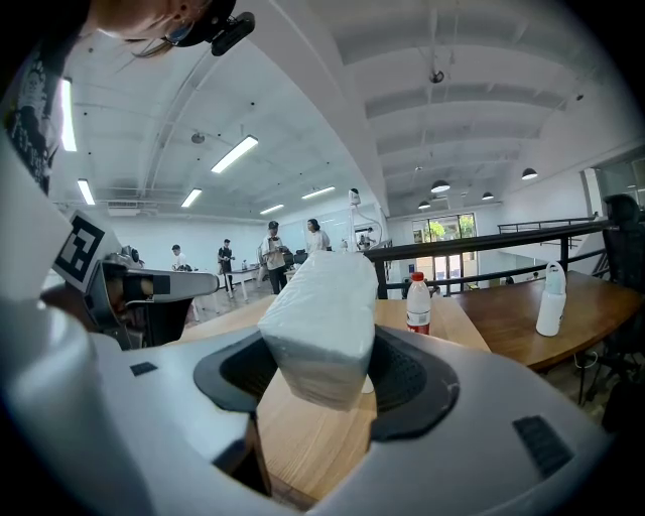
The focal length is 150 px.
Q: Find a bottle. Give the pixel, then the depth in m. Don't guess: give NOT_FOUND if it isn't shown.
A: (417, 301), 0.34 metres
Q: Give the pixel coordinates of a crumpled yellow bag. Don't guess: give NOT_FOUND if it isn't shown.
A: NOT_FOUND
